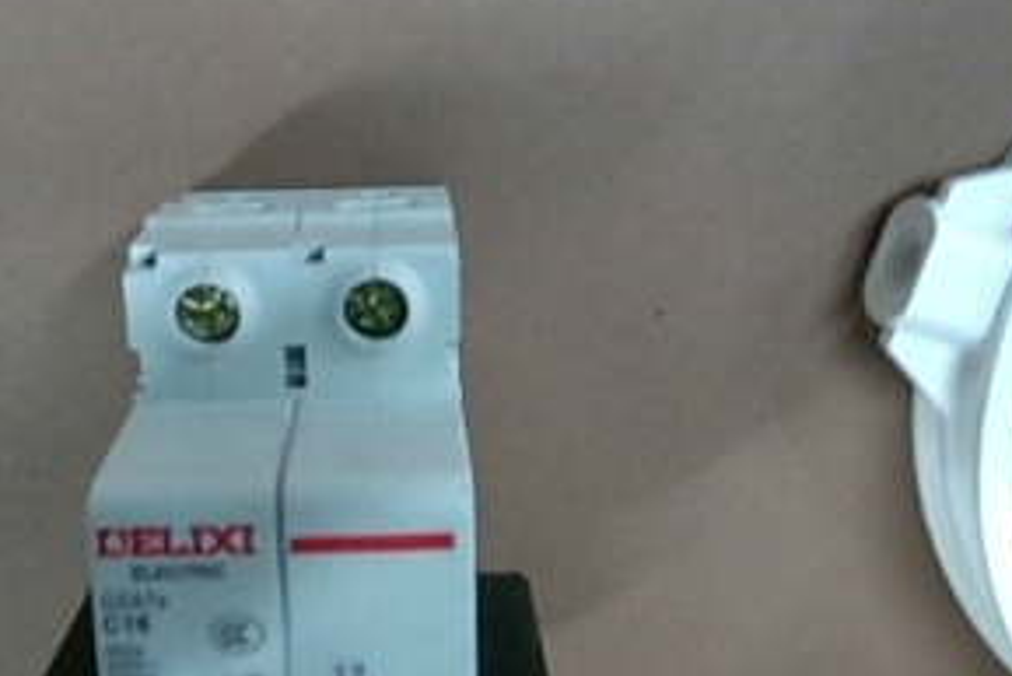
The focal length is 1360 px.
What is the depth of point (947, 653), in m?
0.198
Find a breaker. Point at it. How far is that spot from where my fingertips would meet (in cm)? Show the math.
Where the fingertips would meet: pixel (307, 646), depth ≈ 16.4 cm
Breaker: pixel (285, 488), depth ≈ 12.6 cm
Ahead = object depth - fingertip depth = 12.6 - 16.4 = -3.8 cm
Right of the fingertips ≈ 0.0 cm
Down from the fingertips ≈ -2.9 cm
Total distance = √(ahead² + right² + down²) = √((-3.8)² + 0.0² + (-2.9)²) = 4.8 cm
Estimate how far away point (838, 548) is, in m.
0.194
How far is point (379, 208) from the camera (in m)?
0.162
